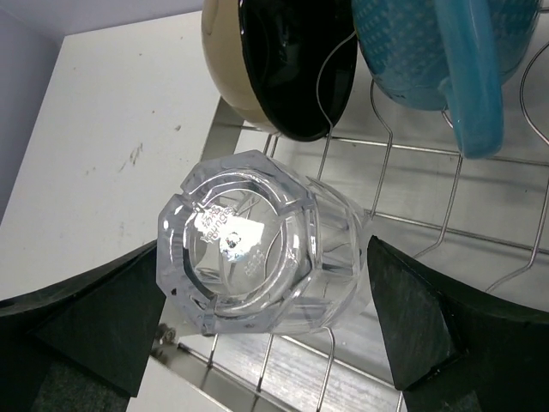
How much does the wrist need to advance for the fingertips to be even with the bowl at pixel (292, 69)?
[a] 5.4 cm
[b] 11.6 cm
[b] 11.6 cm
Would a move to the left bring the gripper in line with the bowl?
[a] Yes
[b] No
[b] No
